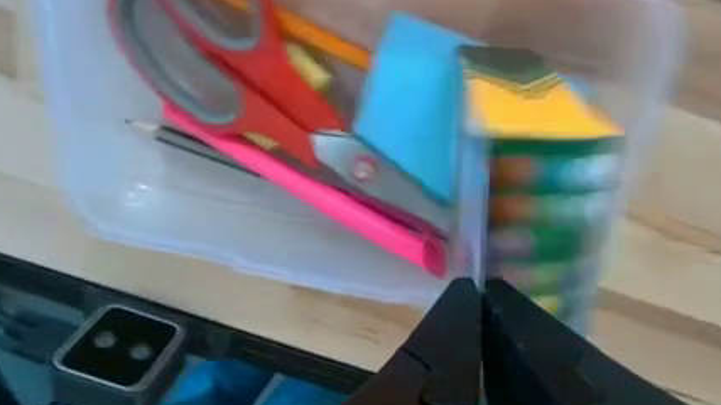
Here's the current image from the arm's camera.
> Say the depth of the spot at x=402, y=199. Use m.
about 0.230 metres
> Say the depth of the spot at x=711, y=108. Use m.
about 0.201 metres
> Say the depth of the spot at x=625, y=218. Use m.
about 0.229 metres
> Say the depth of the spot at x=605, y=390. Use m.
about 0.059 metres
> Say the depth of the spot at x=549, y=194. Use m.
about 0.106 metres
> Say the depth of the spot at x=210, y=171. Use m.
about 0.265 metres
